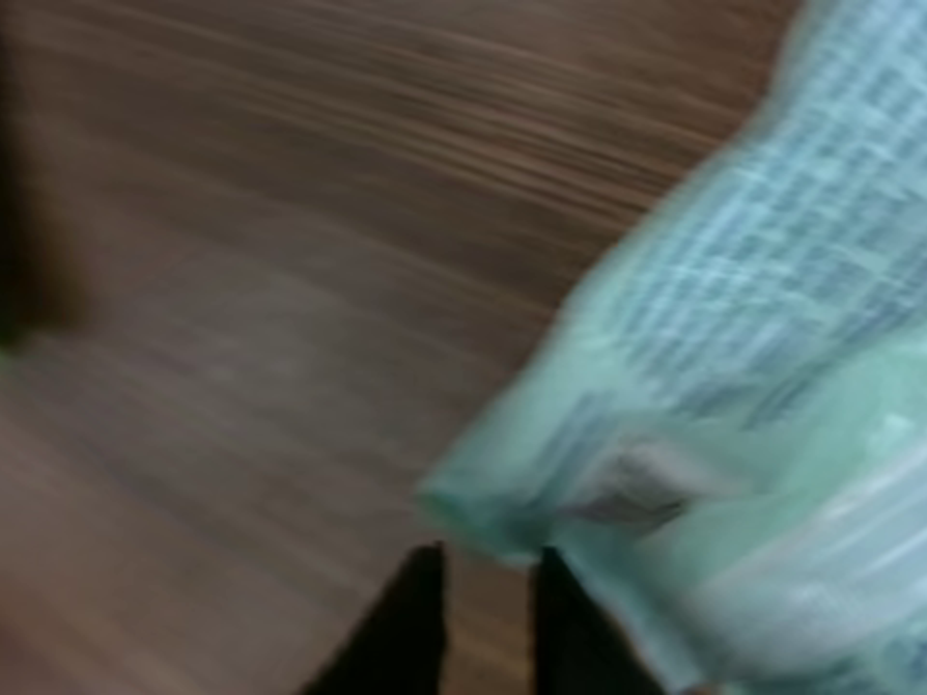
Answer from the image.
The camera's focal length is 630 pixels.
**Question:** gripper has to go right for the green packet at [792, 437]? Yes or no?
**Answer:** yes

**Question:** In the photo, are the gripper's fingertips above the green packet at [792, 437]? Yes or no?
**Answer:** no

